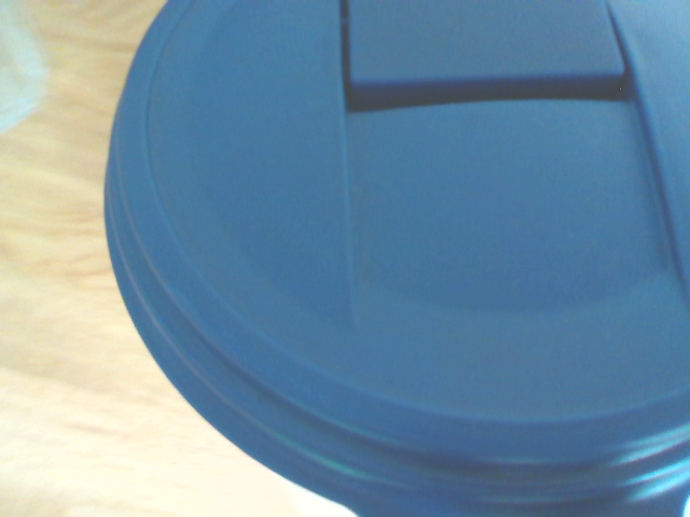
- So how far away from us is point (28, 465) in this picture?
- About 36.2 cm from the camera.
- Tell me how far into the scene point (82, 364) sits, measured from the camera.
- I'd estimate 37.3 cm.
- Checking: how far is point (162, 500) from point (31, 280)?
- They're about 14.5 cm apart.
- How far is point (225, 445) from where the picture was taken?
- It's 38.8 cm away.
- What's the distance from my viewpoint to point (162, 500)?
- I'd estimate 37.6 cm.
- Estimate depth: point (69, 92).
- Somewhere near 38.3 cm.
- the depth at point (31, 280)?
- Close to 37.0 cm.
